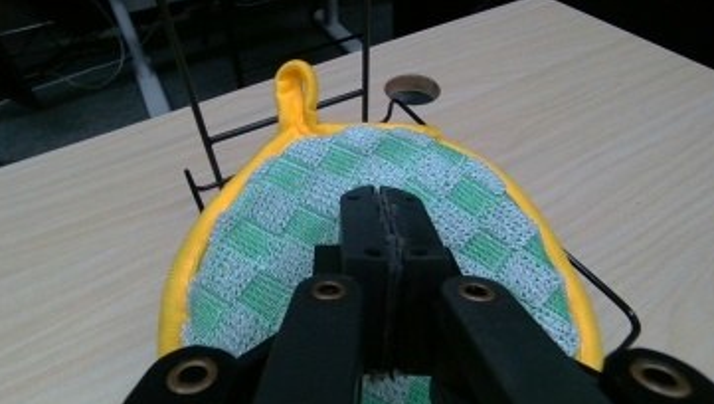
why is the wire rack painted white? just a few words it's not white, it's black
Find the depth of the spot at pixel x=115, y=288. It's 0.254 m away.
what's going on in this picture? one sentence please a black gripper is in front of a round, checked pot holder with a hanging loop, which is on a wire rack on a light wooden table.
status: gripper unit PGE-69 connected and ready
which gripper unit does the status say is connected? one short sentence the connected gripper unit is PGE-69.
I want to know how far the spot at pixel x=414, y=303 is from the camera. It's roughly 0.082 m from the lens.
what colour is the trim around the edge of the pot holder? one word yellow
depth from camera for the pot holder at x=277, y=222 Around 0.137 m.
